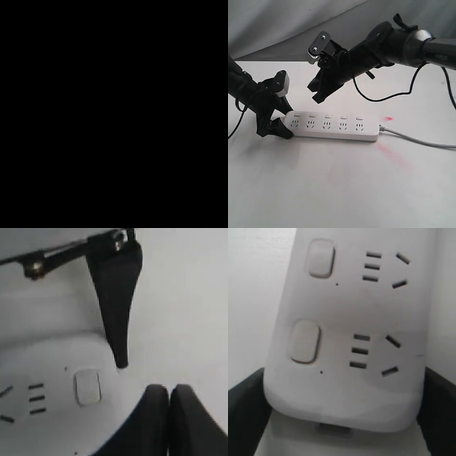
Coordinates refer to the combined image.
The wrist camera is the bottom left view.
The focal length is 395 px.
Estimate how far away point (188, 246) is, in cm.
29.4
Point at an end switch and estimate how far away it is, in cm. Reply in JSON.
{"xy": [88, 386], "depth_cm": 20.6}
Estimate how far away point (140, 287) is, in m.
0.274
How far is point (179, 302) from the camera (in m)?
0.272
